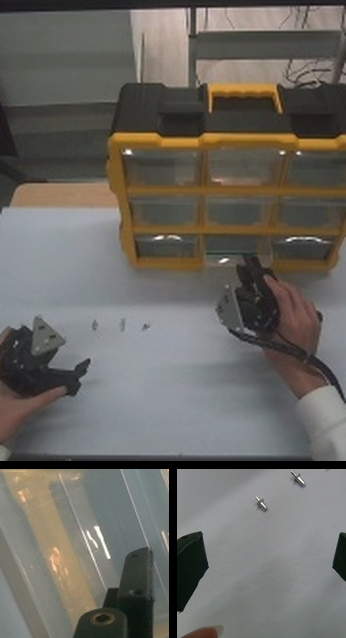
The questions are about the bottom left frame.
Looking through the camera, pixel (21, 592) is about 18.4 centimetres away.
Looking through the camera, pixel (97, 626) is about 6.8 centimetres away.
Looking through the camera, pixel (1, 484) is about 17.2 centimetres away.
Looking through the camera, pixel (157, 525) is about 10.6 centimetres away.
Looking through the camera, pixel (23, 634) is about 17.6 centimetres away.
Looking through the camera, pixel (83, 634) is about 6.5 centimetres away.
